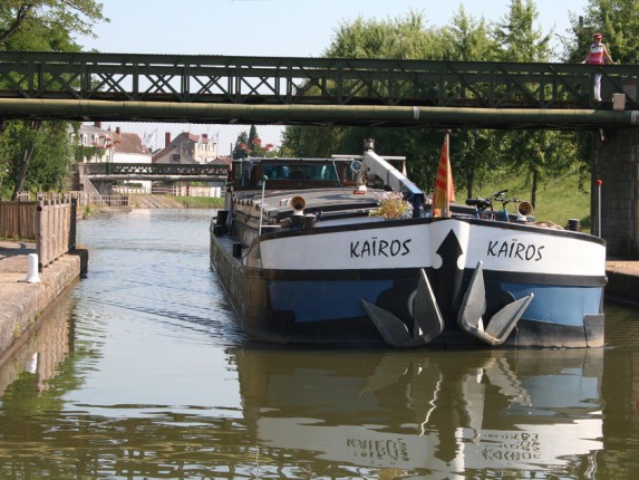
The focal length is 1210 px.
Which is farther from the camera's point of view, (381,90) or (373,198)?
(381,90)

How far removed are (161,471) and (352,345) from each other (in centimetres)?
549

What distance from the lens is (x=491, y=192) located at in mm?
51794

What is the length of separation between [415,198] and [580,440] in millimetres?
4924

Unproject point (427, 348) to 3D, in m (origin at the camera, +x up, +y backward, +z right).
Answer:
(-1.22, -13.55, 1.21)

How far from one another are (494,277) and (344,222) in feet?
6.64

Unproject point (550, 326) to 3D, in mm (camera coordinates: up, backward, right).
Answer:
(-983, -13752, 2626)

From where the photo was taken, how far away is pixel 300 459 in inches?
341

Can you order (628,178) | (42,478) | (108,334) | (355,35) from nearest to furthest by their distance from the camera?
(42,478) < (108,334) < (628,178) < (355,35)

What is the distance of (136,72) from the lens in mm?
26438

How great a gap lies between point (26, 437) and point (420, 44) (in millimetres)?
43163

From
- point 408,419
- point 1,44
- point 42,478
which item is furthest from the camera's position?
point 1,44

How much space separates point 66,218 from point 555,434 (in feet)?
55.1

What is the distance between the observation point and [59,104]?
24907 millimetres

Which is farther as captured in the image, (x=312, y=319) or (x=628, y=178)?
(x=628, y=178)

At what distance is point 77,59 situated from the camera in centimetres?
2663

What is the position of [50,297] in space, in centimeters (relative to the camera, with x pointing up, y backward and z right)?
(-84, -1781, -394)

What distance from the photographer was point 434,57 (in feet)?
149

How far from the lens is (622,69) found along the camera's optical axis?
85.9ft

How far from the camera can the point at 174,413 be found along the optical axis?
10.1 m

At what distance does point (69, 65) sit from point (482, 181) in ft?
69.6

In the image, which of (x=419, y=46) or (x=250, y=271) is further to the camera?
(x=419, y=46)

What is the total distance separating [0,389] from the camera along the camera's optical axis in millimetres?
11144
